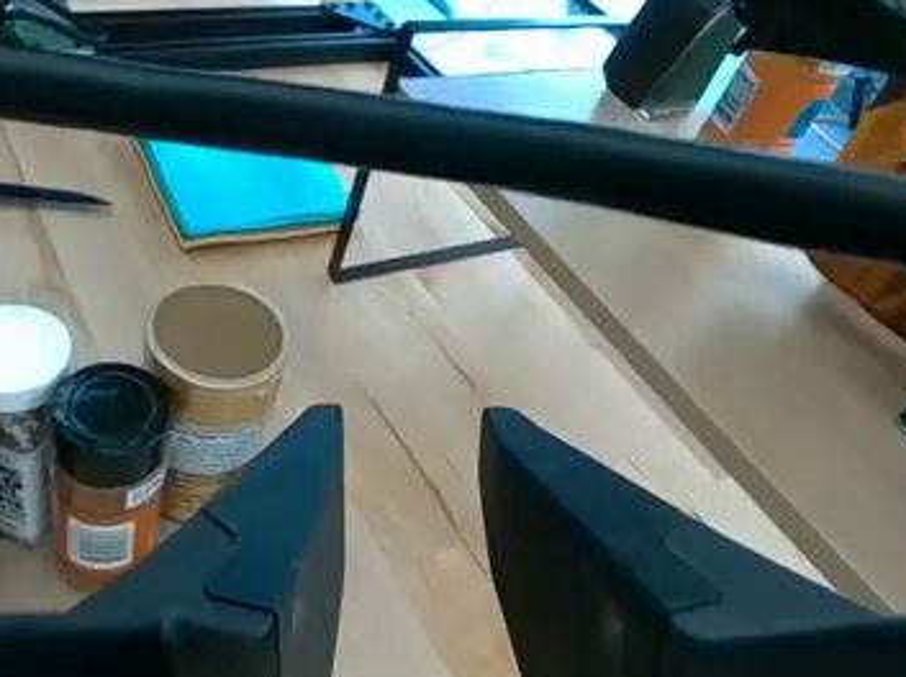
Prompt: If the orange jar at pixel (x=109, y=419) gets towed away from the middle of the image, which side goes first, left or right?
Response: left

Prompt: If the gripper must move toward the orange jar, should it shift right or left in this view?
Response: left

